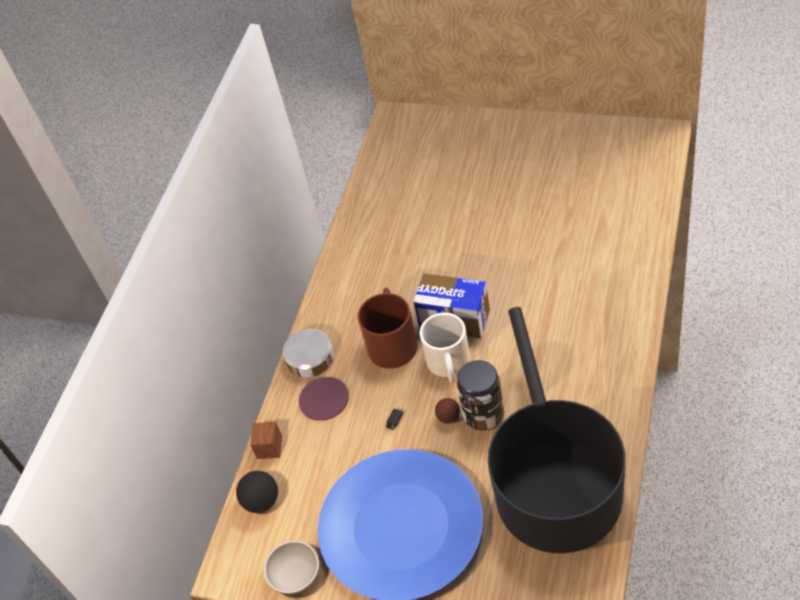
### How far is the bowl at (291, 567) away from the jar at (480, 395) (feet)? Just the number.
1.3

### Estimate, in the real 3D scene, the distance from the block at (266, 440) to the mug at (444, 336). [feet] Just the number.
1.2

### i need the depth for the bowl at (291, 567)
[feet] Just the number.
5.6

